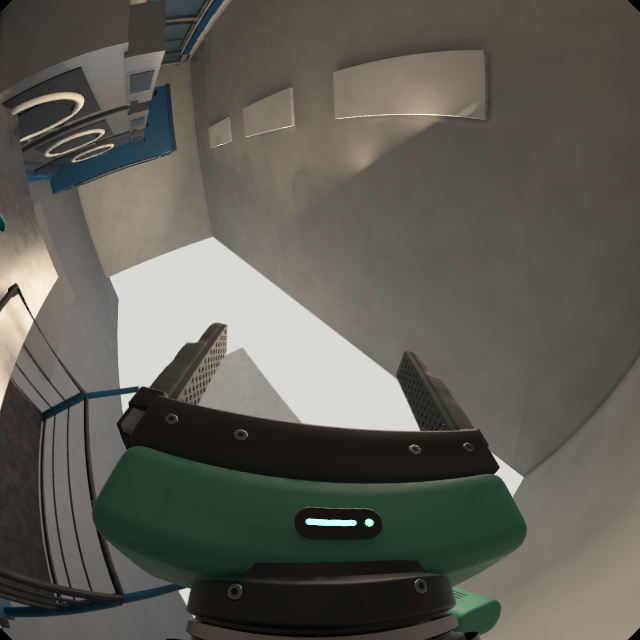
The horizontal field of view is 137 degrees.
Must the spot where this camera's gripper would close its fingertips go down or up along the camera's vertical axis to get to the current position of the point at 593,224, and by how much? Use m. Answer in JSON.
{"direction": "up", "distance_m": 0.499}

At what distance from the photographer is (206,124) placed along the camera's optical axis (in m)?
4.265

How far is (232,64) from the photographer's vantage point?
8.528ft

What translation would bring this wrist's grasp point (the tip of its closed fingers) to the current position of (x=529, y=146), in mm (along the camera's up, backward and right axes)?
(930, -719, 1101)

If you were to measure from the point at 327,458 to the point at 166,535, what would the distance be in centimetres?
4.4

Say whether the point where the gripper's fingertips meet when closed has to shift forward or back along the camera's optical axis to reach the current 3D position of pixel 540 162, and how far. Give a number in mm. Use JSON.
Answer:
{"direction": "forward", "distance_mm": 714}

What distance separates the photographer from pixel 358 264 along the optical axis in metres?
2.484

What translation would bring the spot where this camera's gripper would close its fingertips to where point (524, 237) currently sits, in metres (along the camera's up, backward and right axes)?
(0.487, -0.990, 1.159)

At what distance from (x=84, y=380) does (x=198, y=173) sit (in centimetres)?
558.8

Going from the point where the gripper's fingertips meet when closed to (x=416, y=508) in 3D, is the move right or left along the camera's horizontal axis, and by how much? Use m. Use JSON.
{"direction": "right", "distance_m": 0.026}

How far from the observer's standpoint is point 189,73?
397.8cm

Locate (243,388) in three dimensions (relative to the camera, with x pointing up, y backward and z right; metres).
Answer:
(-2.121, -7.871, -2.368)

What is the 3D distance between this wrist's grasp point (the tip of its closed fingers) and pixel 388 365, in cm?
269.1

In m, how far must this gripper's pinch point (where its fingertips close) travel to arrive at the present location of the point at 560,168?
1.583

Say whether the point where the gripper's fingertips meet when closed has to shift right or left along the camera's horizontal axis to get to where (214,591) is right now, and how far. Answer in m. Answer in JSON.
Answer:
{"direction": "left", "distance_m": 0.016}

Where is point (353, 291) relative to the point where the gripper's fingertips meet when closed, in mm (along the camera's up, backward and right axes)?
(312, -2555, 346)

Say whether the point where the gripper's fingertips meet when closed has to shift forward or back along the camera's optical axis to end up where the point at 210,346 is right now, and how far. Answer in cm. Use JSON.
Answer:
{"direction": "back", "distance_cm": 3.6}

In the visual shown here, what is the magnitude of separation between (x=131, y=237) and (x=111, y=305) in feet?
5.812

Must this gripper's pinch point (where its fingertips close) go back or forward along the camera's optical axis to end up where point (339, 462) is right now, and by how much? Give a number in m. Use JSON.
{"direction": "back", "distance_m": 0.101}

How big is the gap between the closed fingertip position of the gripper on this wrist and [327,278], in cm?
289.8
